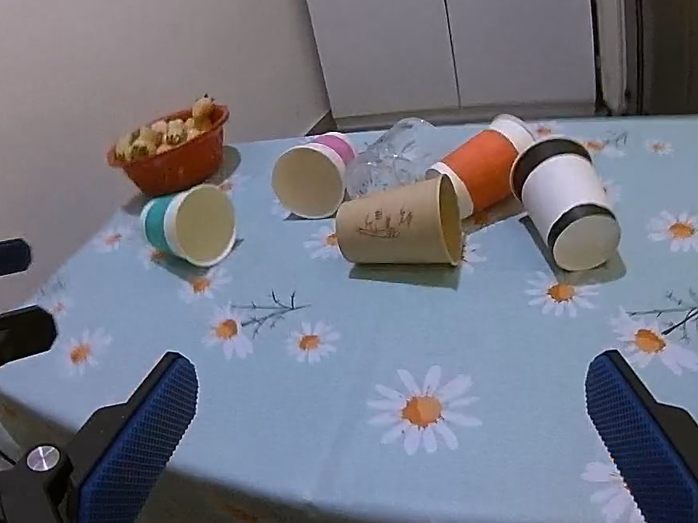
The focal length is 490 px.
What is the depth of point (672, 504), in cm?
6.4
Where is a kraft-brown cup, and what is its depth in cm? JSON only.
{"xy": [403, 226], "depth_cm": 35.6}
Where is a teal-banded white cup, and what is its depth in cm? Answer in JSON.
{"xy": [190, 226], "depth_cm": 42.1}
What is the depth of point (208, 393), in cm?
30.8
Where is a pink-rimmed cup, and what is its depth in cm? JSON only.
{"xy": [311, 174], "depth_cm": 46.8}
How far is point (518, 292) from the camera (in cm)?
34.0
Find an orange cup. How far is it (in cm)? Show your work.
Location: (475, 167)
Endpoints: (471, 137), (512, 194)
Size in the image = sqrt((512 - 471)^2 + (194 - 137)^2) = 70 px
Real size ≈ 6.3 cm
Depth = focal length * real size / size in the image = 490 * 6.3 / 70 = 44.1 cm
